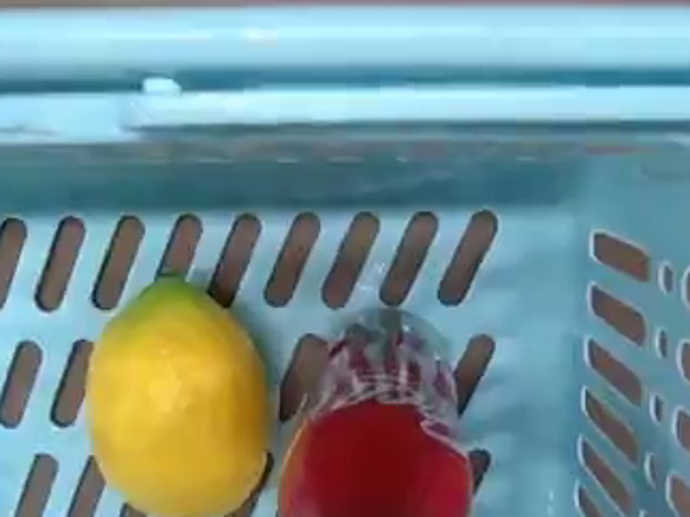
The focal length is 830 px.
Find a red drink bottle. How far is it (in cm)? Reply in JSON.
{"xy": [374, 483], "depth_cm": 18.8}
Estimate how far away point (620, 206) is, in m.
0.257
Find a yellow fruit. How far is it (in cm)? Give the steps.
Location: (178, 398)
Endpoints: (86, 399), (270, 399)
Size in the image = 270 - 86 = 184 px
Physical size ≈ 6.1 cm
Depth = focal length * physical size / size in the image = 830 * 6.1 / 184 = 27.5 cm
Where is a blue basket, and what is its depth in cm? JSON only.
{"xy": [340, 45], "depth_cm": 12.0}
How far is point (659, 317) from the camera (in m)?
0.234
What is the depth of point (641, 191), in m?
0.236
